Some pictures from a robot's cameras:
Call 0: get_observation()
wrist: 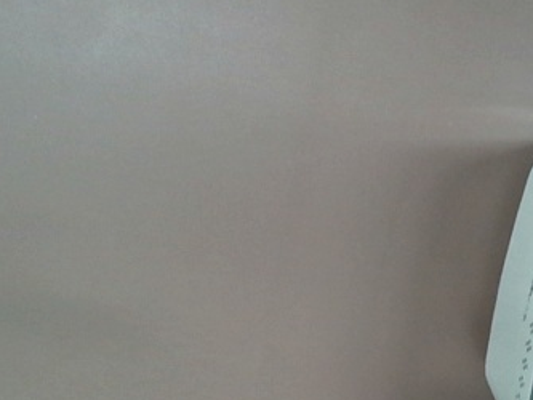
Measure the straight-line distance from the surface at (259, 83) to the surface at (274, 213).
11.3 cm.
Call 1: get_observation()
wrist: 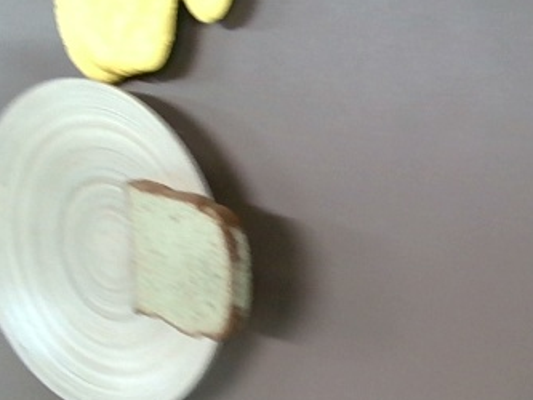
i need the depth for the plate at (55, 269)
61.7 cm.
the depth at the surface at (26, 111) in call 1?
59.3 cm.
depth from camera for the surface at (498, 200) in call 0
52.6 cm.
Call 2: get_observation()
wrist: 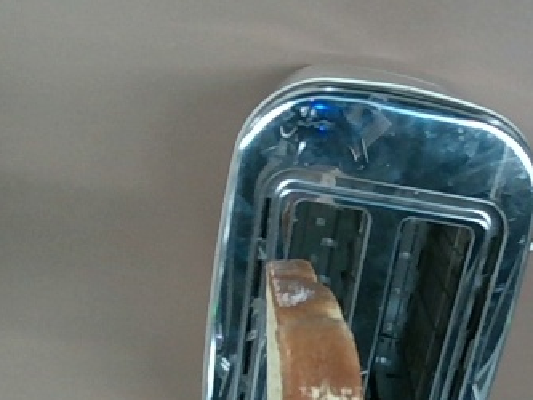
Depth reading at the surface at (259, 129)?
28.9 cm.
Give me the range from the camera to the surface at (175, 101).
47.1 cm.
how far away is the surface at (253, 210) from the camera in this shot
29.9 cm.
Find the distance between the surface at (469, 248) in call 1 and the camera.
41.2 cm.
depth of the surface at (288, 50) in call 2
45.5 cm.
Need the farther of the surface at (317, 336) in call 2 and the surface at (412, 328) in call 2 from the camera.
The surface at (412, 328) in call 2.
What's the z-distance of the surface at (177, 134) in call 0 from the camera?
57.3 cm.
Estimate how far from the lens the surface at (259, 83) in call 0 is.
55.6 cm.
